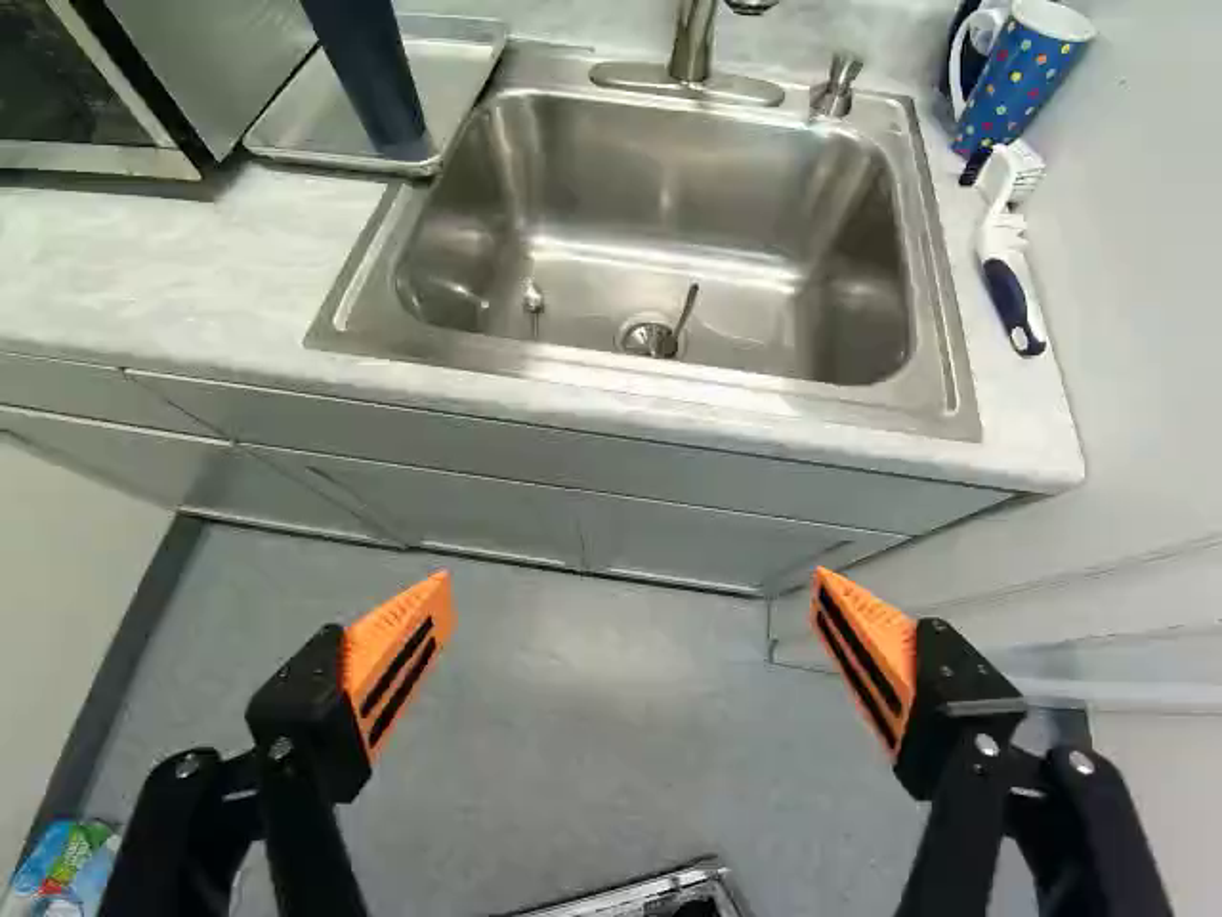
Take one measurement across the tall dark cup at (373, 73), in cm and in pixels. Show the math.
True span ≈ 6.7 cm
Edges: (343, 88), (406, 59)
Span in pixels = √((406 - 343)² + (88 - 59)²) = 69 px
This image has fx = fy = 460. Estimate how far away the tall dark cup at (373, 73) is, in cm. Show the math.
Distance from the camera = focal length · true span / span in pixels = 460 · 6.7 / 69 = 44.7 cm
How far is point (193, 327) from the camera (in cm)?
41.5
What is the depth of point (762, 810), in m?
0.921
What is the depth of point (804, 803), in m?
0.930
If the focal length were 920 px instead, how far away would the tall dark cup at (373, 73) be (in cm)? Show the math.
Distance from the camera = focal length · true span / span in pixels = 920 · 6.7 / 69 = 89.3 cm
